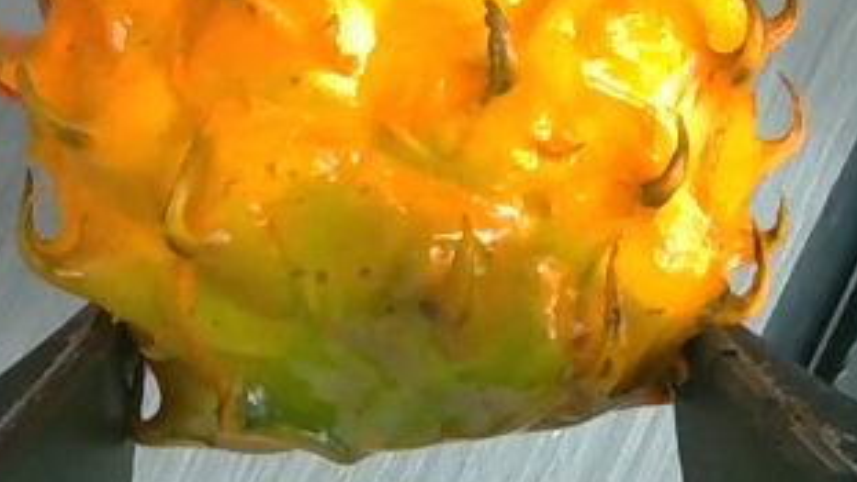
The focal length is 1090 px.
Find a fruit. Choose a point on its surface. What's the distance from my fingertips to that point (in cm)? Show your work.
Where the fingertips would meet: at (418, 323), depth ≈ 14.9 cm
Fruit: at (389, 100), depth ≈ 10.6 cm
Ahead = object depth - fingertip depth = 10.6 - 14.9 = -4.3 cm
Right of the fingertips ≈ -0.2 cm
Down from the fingertips ≈ -2.7 cm
Distance = √(ahead² + right² + down²) = √((-4.3)² + (-0.2)² + (-2.7)²) = 5.1 cm
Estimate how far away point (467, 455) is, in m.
0.321
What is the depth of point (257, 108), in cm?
10.6
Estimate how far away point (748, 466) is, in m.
0.113
